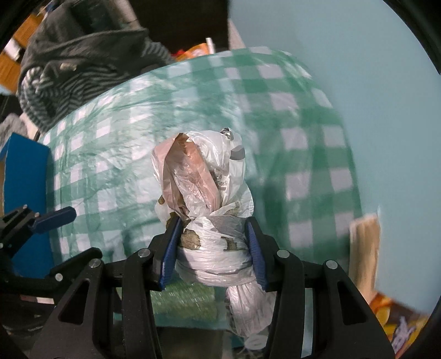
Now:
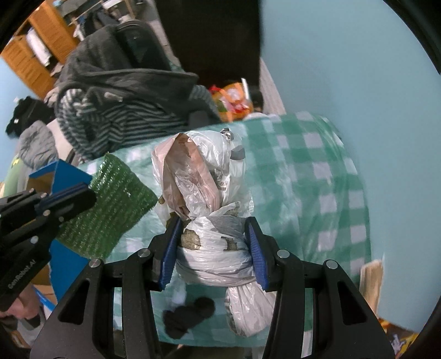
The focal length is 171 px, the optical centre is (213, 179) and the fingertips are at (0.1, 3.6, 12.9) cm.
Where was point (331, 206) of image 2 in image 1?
[300, 142]
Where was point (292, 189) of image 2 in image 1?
[245, 120]
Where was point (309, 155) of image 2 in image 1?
[266, 85]
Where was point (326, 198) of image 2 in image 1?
[291, 132]
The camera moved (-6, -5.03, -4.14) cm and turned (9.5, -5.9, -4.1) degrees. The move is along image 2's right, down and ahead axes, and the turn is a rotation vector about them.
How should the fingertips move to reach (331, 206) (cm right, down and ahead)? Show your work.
Same point in image 1: (300, 142)
Lens distortion: too large to triangulate
Depth ≈ 22.4 cm
Right of the camera ≈ 19.0 cm
Down from the camera ≈ 4.4 cm
Offset = (right, down, depth) - fingertips = (19.0, 4.4, 22.4) - (0.1, 3.6, 12.9) = (18.9, 0.8, 9.5) cm
Between the fingers? no
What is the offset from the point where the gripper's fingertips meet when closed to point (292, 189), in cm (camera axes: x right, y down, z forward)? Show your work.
Same point in image 1: (245, 120)
Lens distortion: too large to triangulate
Depth ≈ 24.7 cm
Right of the camera ≈ 12.5 cm
Down from the camera ≈ 1.5 cm
Offset = (right, down, depth) - fingertips = (12.5, 1.5, 24.7) - (0.1, 3.6, 12.9) = (12.4, -2.1, 11.8) cm
Between the fingers? no
